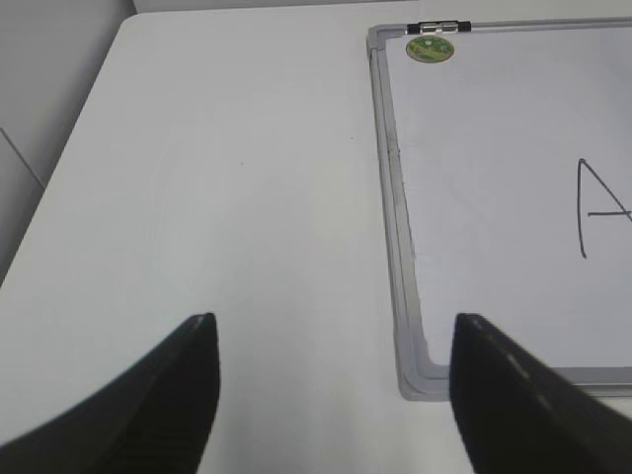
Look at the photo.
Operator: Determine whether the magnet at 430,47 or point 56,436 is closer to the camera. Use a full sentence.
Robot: The nearer to the camera, of the magnet at 430,47 and point 56,436, is point 56,436.
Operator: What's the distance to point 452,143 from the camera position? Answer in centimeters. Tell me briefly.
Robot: Along the camera's viewing axis, point 452,143 is 49.5 cm out.
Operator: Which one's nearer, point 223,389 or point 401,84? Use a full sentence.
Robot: Between point 223,389 and point 401,84, the lens is nearest to point 223,389.
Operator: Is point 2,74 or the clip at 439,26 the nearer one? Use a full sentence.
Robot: Between the clip at 439,26 and point 2,74, the nearer to the camera turns out to be point 2,74.
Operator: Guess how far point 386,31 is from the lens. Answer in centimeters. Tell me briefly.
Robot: The depth of point 386,31 is 63.0 cm.
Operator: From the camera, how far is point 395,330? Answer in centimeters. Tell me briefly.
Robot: Point 395,330 appears at a camera distance of 37.2 cm.
